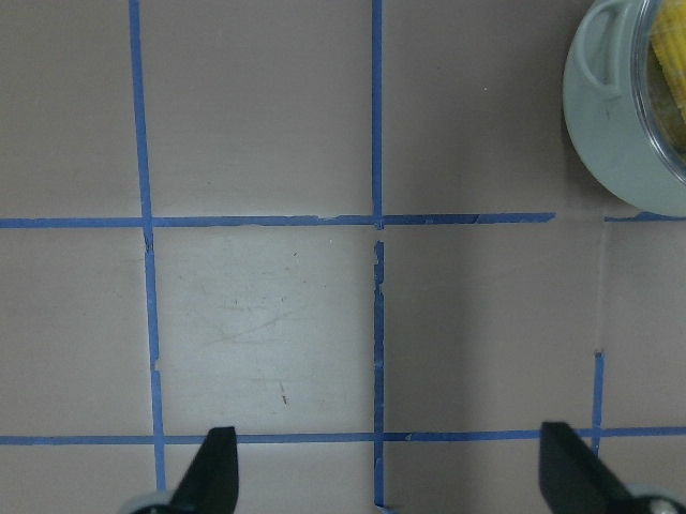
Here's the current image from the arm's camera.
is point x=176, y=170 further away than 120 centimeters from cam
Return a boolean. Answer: false
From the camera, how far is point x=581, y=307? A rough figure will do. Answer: ~54 centimeters
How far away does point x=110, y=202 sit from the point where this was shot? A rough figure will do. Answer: ~52 centimeters
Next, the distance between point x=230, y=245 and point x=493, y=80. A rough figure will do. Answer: ~32 centimeters
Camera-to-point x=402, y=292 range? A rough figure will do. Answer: ~53 centimeters
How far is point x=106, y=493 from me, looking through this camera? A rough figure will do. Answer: ~56 centimeters
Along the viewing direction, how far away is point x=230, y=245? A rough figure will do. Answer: ~52 centimeters
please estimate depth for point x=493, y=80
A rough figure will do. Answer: ~51 centimeters
